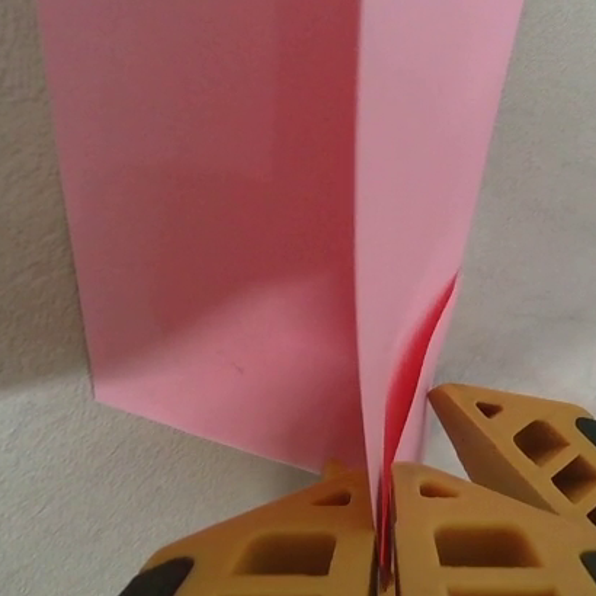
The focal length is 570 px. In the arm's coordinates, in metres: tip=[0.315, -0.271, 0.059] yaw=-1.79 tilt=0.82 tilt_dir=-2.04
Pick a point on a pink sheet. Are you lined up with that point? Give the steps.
Pink sheet: at (276, 37)
Where the gripper would land if lowered straight down: (253, 378)
Gap right in the image ≈ 0.010 m
Gap up in the image ≈ 0.064 m
Image right, in the arm's axes = (cos(yaw), sin(yaw)) = (cos(-1.79), sin(-1.79)) = (-0.217, -0.976)
Image up, in the arm's axes = (-sin(yaw), cos(yaw)) = (0.976, -0.217)
Move = gap right × image right + gap up × image up = 0.010 × (-0.217, -0.976) + 0.064 × (0.976, -0.217) = (0.060, -0.024) m
Target = tip + move = (0.315, -0.271) + (0.060, -0.024) = (0.375, -0.295) m
Distance to move = √(0.060² + (-0.024)²) = 0.065 m
Lined up (within 0.02 m)? 0.065 ≥ 0.02, so no
